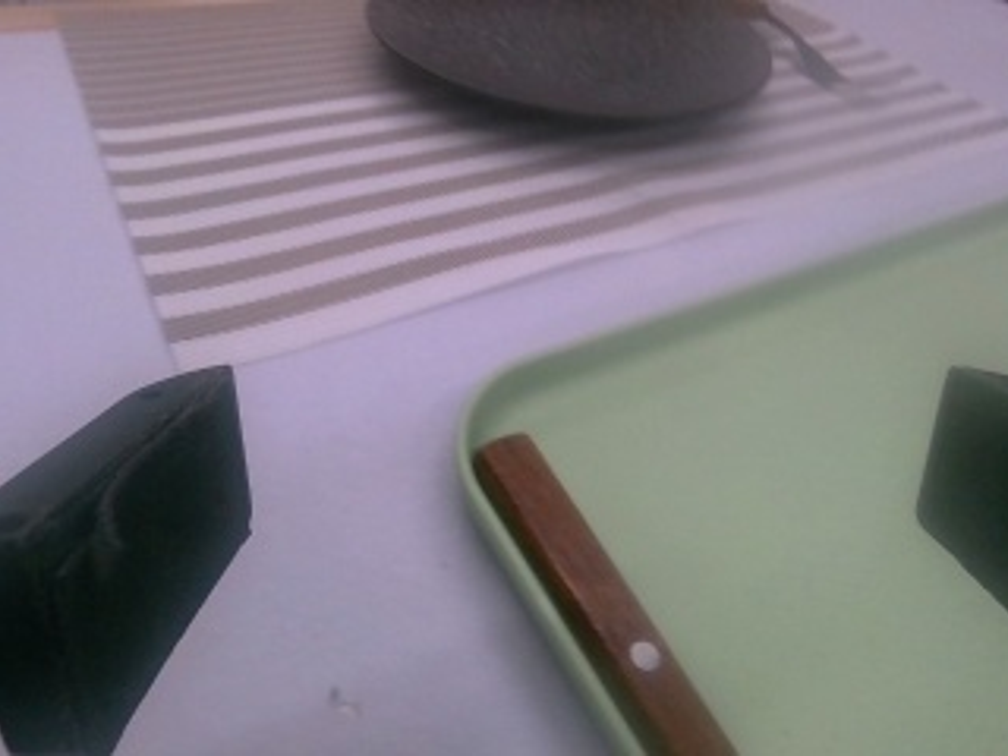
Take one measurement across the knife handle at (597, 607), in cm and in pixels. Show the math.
Actual span ≈ 1.5 cm
Endpoints: (569, 626), (628, 588)
Span in pixels = √((628 - 569)² + (626 - 588)²) = 70 px
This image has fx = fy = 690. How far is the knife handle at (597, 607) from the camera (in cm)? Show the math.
Depth = focal length · actual span / span in pixels = 690 · 1.5 / 70 = 14.8 cm
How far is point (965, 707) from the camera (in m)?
0.15
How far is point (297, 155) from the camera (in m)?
0.28
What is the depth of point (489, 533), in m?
0.16
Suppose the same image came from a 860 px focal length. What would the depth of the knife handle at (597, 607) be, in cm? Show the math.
Depth = focal length · actual span / span in pixels = 860 · 1.5 / 70 = 18.4 cm
